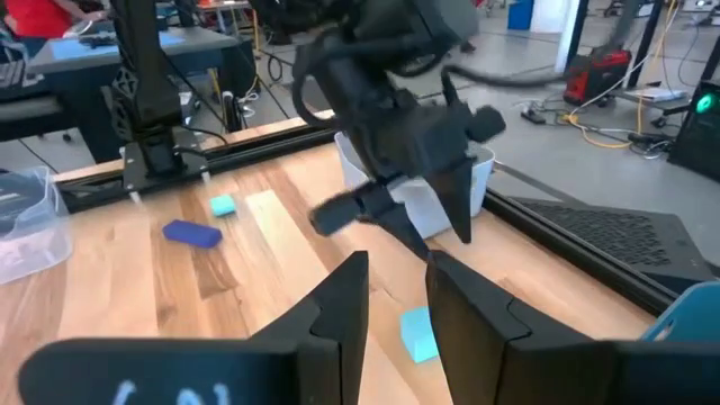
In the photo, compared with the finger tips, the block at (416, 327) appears lower.
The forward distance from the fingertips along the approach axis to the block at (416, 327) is 14.8 centimeters.
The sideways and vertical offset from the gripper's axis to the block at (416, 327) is 3.1 centimeters to the right and 14.3 centimeters down.
